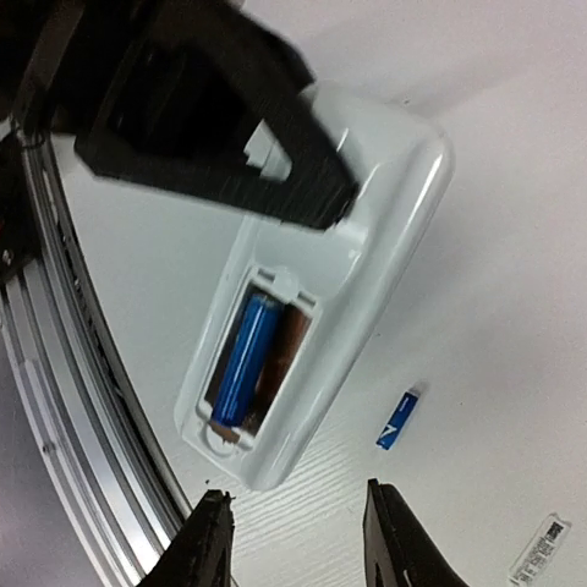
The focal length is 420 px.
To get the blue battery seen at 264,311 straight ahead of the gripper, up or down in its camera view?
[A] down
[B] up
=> [B]
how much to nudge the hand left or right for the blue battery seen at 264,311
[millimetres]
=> left: 9 mm
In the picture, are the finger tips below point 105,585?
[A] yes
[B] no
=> [B]
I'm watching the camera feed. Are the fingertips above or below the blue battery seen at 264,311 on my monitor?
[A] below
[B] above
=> [A]
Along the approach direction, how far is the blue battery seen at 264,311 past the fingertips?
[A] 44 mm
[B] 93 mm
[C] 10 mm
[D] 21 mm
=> [A]
